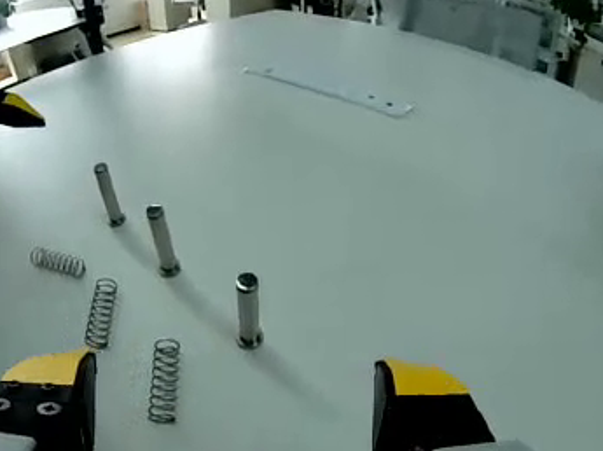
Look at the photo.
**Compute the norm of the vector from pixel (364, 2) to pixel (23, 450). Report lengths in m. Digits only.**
4.354

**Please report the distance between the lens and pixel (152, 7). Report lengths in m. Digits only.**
3.794

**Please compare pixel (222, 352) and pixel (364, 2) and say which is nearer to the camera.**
pixel (222, 352)

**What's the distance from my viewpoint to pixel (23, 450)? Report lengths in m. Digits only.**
0.068

